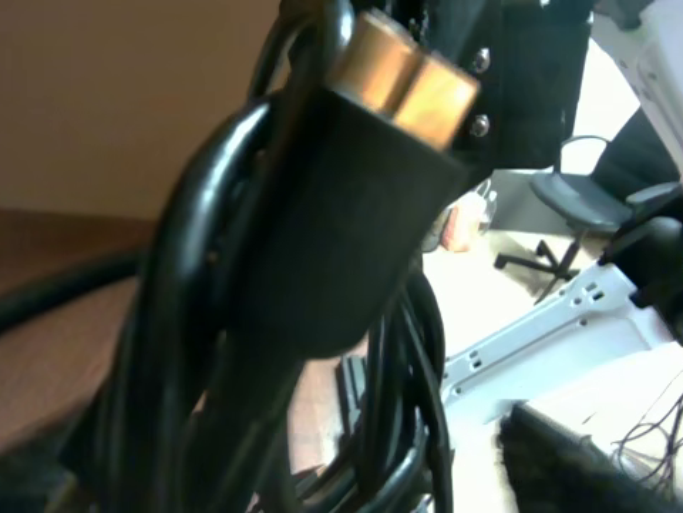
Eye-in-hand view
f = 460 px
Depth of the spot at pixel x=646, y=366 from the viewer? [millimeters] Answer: 1966mm
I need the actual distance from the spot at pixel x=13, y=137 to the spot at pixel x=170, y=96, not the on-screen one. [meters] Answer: 0.294m
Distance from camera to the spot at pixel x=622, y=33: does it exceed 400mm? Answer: no
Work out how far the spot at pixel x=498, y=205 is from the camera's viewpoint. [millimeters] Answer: 2736mm
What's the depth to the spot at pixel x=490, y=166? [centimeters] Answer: 16.2cm
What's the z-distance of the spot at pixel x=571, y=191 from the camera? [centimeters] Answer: 226.9cm
